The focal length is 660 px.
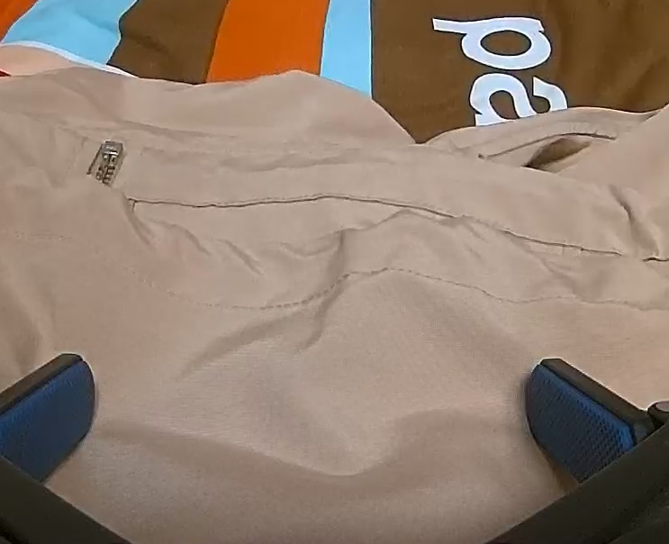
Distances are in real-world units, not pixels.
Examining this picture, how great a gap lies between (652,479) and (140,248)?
0.439 ft

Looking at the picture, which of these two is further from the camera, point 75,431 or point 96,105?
point 96,105

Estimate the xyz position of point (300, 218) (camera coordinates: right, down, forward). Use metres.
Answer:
(-0.009, -0.014, 0.180)

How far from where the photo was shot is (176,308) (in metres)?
0.154

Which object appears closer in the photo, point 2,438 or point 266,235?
point 2,438

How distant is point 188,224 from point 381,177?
60mm

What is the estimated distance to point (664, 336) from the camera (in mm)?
153

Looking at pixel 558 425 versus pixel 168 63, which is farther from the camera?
pixel 168 63

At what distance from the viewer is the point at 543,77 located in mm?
359

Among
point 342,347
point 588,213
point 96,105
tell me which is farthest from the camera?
point 96,105

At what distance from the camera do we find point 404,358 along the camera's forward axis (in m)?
0.142

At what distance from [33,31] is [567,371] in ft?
1.299

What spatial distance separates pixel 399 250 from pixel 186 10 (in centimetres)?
30.4

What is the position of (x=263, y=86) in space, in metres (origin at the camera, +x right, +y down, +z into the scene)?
(-0.031, -0.081, 0.284)

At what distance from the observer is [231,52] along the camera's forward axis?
0.364m

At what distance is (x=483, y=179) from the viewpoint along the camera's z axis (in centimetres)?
21.1

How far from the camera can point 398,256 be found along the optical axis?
0.161 metres

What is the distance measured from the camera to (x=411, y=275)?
156 millimetres

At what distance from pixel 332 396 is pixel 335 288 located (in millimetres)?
29

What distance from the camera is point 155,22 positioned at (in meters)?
0.388

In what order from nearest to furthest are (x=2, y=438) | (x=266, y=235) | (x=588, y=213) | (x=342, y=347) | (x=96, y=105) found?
(x=2, y=438) → (x=342, y=347) → (x=266, y=235) → (x=588, y=213) → (x=96, y=105)

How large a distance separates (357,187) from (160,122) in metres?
0.129

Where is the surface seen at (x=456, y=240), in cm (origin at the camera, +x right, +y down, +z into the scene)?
(3.0, -0.8, 16.6)
